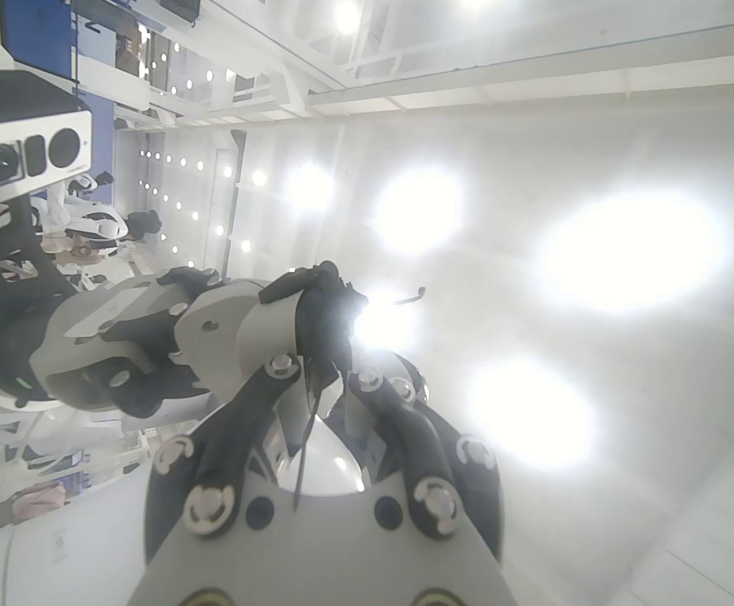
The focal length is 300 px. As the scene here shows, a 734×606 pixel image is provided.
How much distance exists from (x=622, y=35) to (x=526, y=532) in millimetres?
6087

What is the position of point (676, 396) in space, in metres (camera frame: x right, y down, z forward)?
(3.577, 1.101, 4.021)

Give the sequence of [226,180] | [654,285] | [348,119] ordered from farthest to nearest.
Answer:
[226,180] > [348,119] > [654,285]

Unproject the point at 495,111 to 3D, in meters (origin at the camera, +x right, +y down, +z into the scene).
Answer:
(1.713, -2.643, 4.359)

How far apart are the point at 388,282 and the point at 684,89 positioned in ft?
12.707

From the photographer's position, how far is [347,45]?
478.4 cm

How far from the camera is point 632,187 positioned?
3.974m

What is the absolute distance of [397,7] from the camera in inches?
173.17

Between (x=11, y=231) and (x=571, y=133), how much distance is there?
527.8 centimetres

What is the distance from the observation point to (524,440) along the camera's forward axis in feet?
14.652

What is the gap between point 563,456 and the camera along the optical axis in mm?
4364

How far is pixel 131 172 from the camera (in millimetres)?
6299

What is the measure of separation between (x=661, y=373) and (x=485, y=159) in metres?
3.419

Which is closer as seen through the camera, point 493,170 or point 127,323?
point 127,323

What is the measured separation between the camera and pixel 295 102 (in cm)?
492.3

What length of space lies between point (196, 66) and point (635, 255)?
782.0 centimetres

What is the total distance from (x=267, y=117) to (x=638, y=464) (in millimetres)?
7779

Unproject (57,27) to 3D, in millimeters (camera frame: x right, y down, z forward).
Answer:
(-4260, -3771, 3527)

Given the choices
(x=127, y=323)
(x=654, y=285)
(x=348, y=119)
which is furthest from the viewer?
(x=348, y=119)

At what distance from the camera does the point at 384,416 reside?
0.085 m

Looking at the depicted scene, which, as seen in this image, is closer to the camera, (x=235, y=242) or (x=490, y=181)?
(x=490, y=181)

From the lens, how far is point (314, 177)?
5327 mm

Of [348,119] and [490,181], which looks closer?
[490,181]
